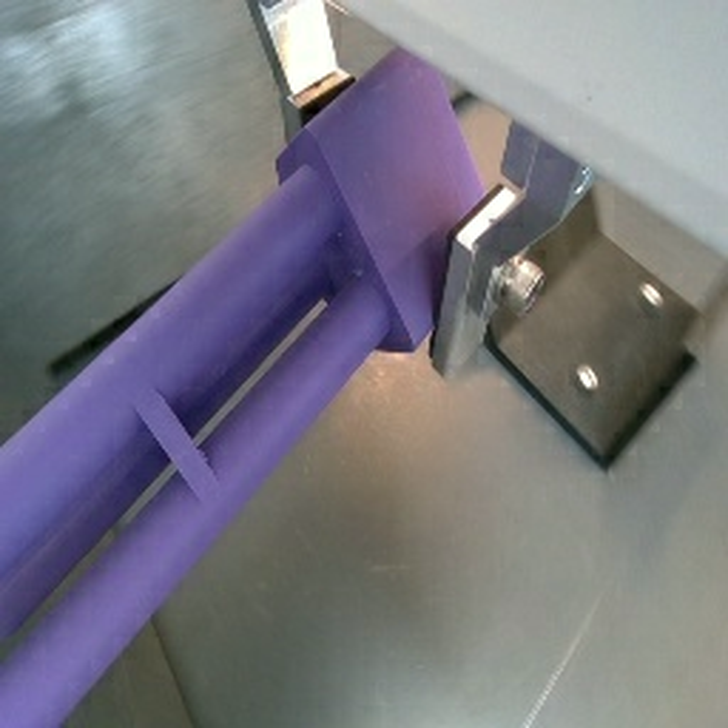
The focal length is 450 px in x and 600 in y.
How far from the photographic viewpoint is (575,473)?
234 mm

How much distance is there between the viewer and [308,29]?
13.5 cm

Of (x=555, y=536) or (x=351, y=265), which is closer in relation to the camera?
(x=351, y=265)

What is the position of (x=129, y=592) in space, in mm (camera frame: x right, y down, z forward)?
(-50, 38, 99)

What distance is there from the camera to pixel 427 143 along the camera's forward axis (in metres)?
0.130

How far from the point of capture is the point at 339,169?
11.6 centimetres

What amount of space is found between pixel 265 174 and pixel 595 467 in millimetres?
239

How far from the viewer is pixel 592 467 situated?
9.29 inches

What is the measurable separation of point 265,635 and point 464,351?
0.428ft

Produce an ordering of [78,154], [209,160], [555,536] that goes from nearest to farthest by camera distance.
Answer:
[555,536], [78,154], [209,160]

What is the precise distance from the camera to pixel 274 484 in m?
0.223

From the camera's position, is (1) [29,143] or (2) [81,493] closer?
(2) [81,493]

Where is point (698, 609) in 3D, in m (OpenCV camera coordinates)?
(0.159, 0.085, 0.205)

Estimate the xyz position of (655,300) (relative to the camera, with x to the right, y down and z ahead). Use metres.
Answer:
(0.188, -0.031, 0.276)

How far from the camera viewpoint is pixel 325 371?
0.375 ft

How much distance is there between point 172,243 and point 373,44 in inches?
7.50

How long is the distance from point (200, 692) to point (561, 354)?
8.95 inches

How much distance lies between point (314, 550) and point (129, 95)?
0.217 metres

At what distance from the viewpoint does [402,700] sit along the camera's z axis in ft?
0.601

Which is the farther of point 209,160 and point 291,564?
point 209,160

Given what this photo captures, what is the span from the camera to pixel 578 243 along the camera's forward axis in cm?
29.7

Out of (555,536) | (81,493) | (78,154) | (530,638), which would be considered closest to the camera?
(81,493)

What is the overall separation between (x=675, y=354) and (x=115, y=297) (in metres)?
0.329
